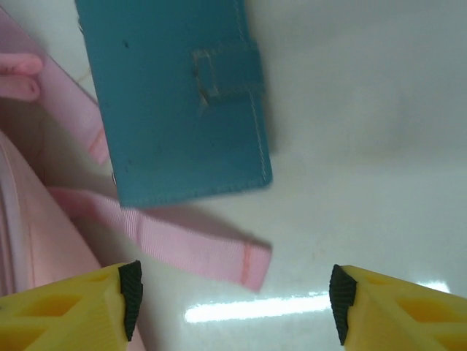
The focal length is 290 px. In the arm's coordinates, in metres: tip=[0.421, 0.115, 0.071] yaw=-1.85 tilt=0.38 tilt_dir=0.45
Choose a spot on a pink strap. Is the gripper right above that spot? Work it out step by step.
Pink strap: at (182, 245)
Going straight down, the gripper lands at: (263, 222)
Error right in the image: about -0.046 m
Error up in the image: about -0.018 m
Image right, in the arm's axes = (cos(yaw), sin(yaw)) = (cos(-1.85), sin(-1.85)) = (-0.276, -0.961)
Image up, in the arm's axes = (-sin(yaw), cos(yaw)) = (0.961, -0.276)
Move = error right * image right + error up * image up = -0.046 * (-0.276, -0.961) + (-0.018) * (0.961, -0.276) = (-0.005, 0.049) m
Target = tip + move = (0.421, 0.115) + (-0.005, 0.049) = (0.416, 0.164) m
Distance to move = sqrt((-0.005)^2 + 0.049^2) = 0.049 m
Lined up (within 0.02 m)? 0.049 >= 0.02, so no
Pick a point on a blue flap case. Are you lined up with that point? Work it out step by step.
Blue flap case: at (175, 102)
Going straight down, the gripper lands at: (263, 222)
Error right in the image: about -0.040 m
Error up in the image: about 0.058 m
Image right, in the arm's axes = (cos(yaw), sin(yaw)) = (cos(-1.85), sin(-1.85)) = (-0.276, -0.961)
Image up, in the arm's axes = (-sin(yaw), cos(yaw)) = (0.961, -0.276)
Move = error right * image right + error up * image up = -0.040 * (-0.276, -0.961) + 0.058 * (0.961, -0.276) = (0.067, 0.022) m
Target = tip + move = (0.421, 0.115) + (0.067, 0.022) = (0.488, 0.137) m
Distance to move = sqrt(0.067^2 + 0.022^2) = 0.071 m
Lined up (within 0.02 m)? 0.071 >= 0.02, so no
